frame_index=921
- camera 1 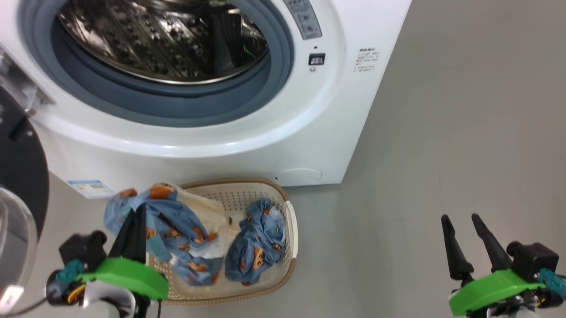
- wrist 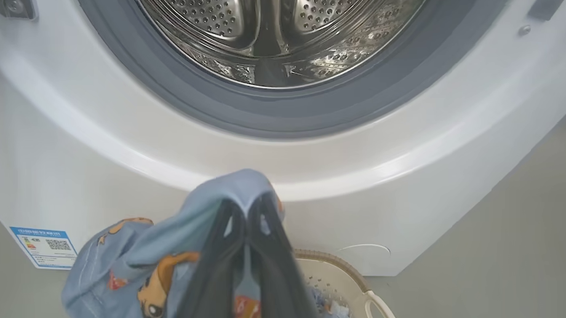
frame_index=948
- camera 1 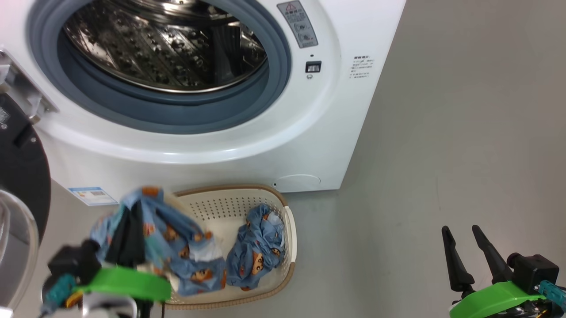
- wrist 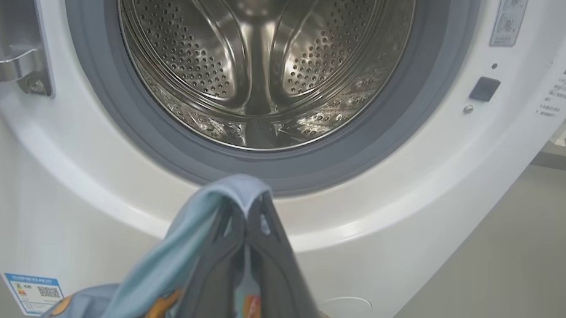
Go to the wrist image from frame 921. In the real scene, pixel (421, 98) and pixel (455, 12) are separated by 0.079 m, point to point.
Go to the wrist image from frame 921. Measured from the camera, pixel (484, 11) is 0.234 m away.
